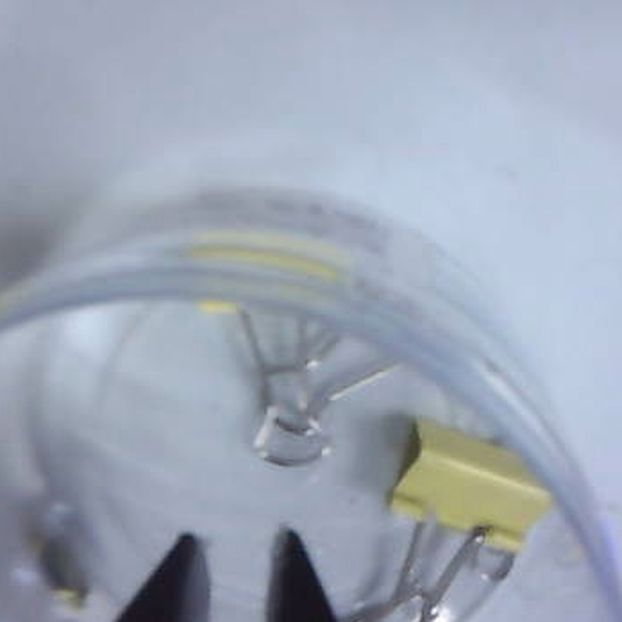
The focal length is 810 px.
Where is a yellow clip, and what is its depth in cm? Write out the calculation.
Location: (472, 483)
Edges: (406, 464), (543, 512)
Span in the image = √((543 - 406)² + (512 - 464)²) = 145 px
Actual span ≈ 2.6 cm
Distance from the camera = focal length × actual span / span in the image = 810 × 2.6 / 145 = 14.5 cm
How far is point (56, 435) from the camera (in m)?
0.16
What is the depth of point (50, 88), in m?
0.15
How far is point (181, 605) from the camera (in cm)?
8.2
